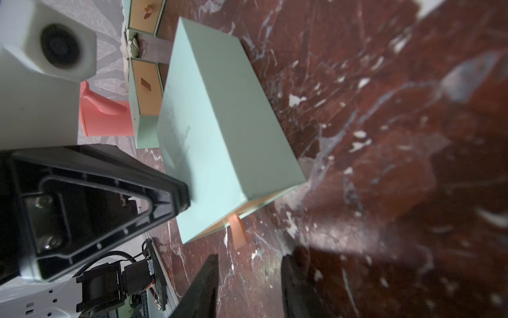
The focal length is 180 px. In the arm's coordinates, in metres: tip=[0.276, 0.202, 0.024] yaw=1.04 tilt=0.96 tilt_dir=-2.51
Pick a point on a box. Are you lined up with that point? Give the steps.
Box: pixel (145, 100)
Going straight down, the gripper lands at: (272, 249)
Gap right in the image ≈ -0.210 m
Gap up in the image ≈ 0.105 m
Image right, in the arm's axes = (cos(yaw), sin(yaw)) = (cos(1.04), sin(1.04)) = (0.506, 0.862)
Image up, in the arm's axes = (-sin(yaw), cos(yaw)) = (-0.862, 0.506)
Move = gap right × image right + gap up × image up = -0.210 × (0.506, 0.862) + 0.105 × (-0.862, 0.506) = (-0.197, -0.128) m
Target = tip + move = (0.276, 0.202) + (-0.197, -0.128) = (0.079, 0.074) m
Distance to move = √((-0.197)² + (-0.128)²) = 0.235 m
Lined up (within 0.02 m)? 0.235 ≥ 0.02, so no
